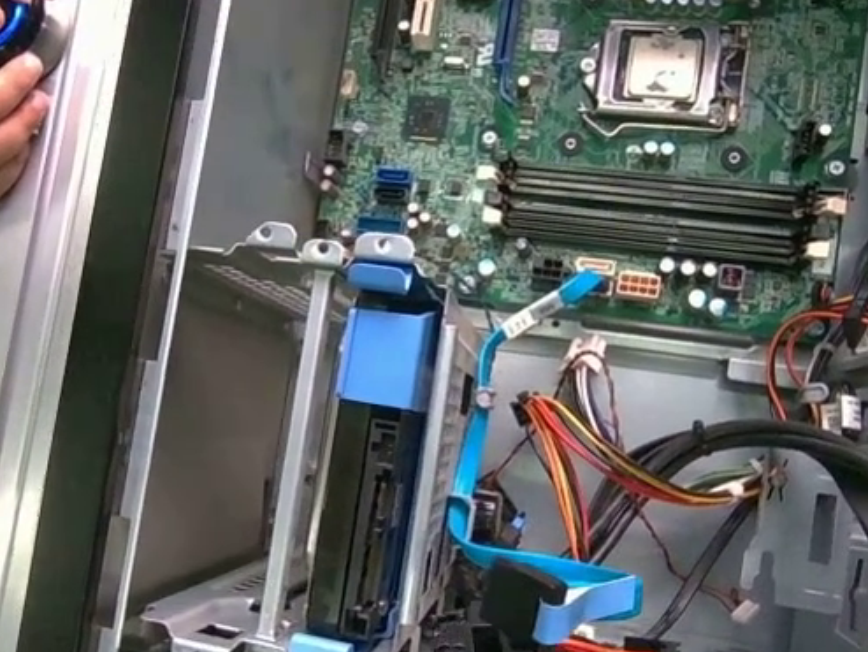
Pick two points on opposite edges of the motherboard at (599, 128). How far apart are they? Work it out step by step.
Actual span: about 24.5 cm
Endpoints: (338, 109), (850, 148)
Apparent span = sqrt((850 - 338)^2 + (148 - 109)^2) = 513 px
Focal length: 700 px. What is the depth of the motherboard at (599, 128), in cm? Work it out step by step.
Depth = focal length * actual span / apparent span = 700 * 24.5 / 513 = 33.4 cm
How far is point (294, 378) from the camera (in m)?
0.362
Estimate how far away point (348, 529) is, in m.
0.199
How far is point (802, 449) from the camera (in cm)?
24.1
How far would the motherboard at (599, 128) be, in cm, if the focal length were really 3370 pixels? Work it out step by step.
Depth = focal length * actual span / apparent span = 3370 * 24.5 / 513 = 160.9 cm
